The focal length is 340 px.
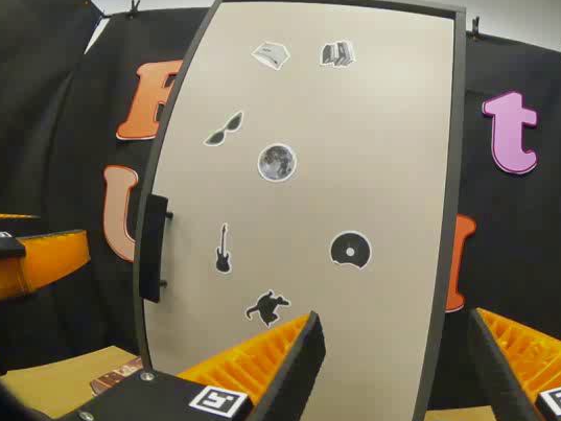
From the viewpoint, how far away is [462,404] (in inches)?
31.53

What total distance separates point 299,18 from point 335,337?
0.50 metres

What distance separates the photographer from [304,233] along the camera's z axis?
15.69 inches

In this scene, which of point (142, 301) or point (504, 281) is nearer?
point (142, 301)

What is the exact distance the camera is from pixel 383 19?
398 mm

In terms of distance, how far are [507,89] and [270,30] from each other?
85.2cm

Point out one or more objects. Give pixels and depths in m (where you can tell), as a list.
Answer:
- handle [153,249]: 0.402 m
- books [115,376]

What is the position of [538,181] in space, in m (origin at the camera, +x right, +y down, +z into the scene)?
(0.759, -0.078, 0.776)

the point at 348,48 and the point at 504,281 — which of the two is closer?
the point at 348,48

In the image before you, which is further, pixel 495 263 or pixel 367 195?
pixel 495 263

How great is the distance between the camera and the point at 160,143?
0.45 meters

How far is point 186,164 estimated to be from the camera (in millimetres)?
437

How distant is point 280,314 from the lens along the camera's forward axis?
0.40 metres

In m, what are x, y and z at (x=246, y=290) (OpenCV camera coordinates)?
(-0.048, 0.113, 0.411)

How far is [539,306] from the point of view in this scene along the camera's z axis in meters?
0.73

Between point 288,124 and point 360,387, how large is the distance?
0.39 m

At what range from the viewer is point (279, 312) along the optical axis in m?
0.40

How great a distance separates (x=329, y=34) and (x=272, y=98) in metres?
0.14
